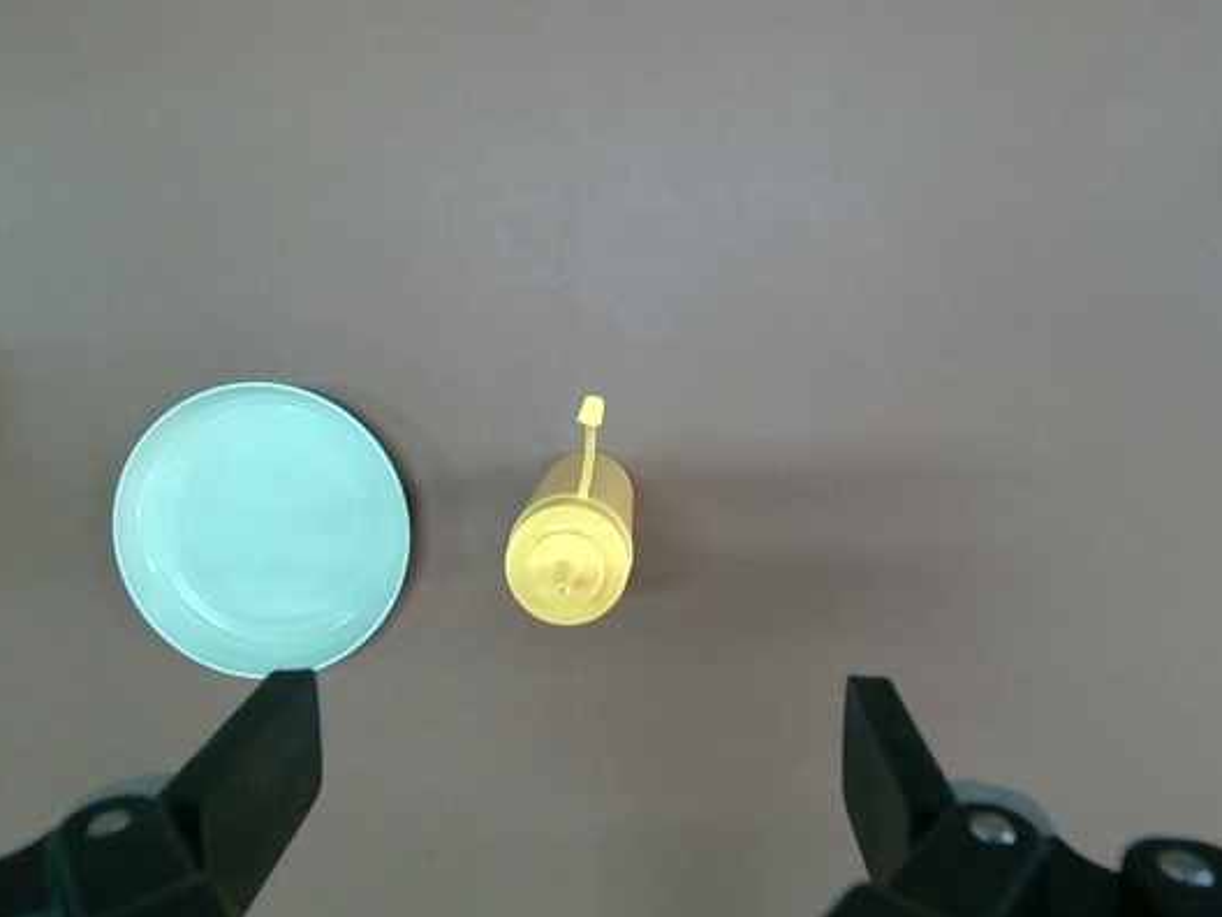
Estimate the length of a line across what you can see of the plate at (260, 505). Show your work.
Actual span ~ 19.5 cm
Edges: (114, 529), (408, 529)
Span in the image = 408 - 114 = 294 px
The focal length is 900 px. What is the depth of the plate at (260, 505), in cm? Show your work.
Depth = focal length * actual span / span in the image = 900 * 19.5 / 294 = 59.7 cm
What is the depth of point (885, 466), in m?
0.598
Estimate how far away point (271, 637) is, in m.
0.604
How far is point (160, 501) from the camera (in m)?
0.597
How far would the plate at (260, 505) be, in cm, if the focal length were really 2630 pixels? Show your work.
Depth = focal length * actual span / span in the image = 2630 * 19.5 / 294 = 174.4 cm
